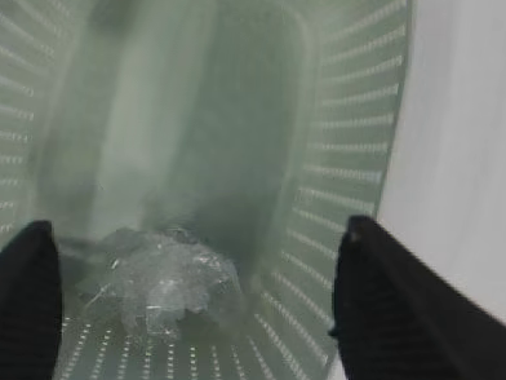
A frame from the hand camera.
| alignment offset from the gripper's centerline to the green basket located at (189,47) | right: 0.001 metres, down: 0.033 metres |
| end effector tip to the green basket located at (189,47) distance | 0.204 metres |
